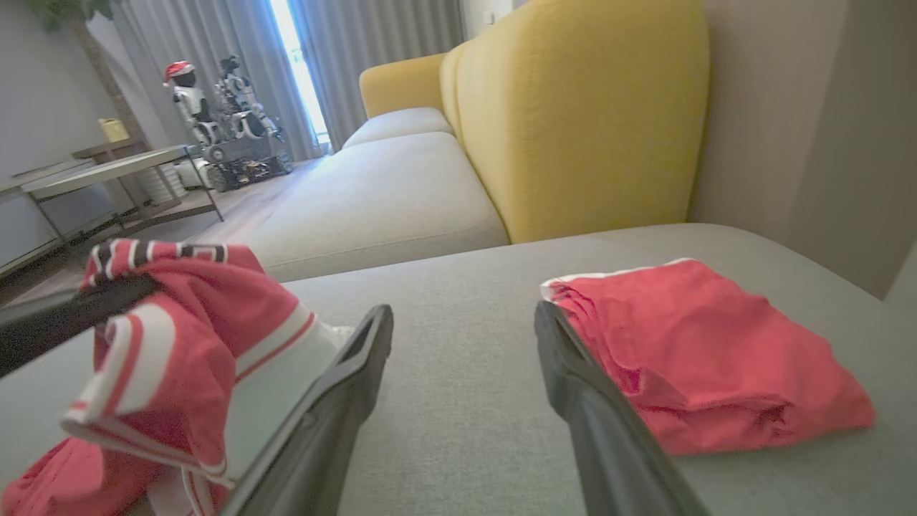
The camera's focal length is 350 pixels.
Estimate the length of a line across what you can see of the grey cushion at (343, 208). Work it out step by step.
Physical size ≈ 50.3 cm
Endpoints: (267, 221), (481, 185)
Size in pixels = sqrt((481 - 267)^2 + (221 - 185)^2) = 217 px
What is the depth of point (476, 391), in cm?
26.6
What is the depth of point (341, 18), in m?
3.101
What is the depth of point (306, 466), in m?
0.060
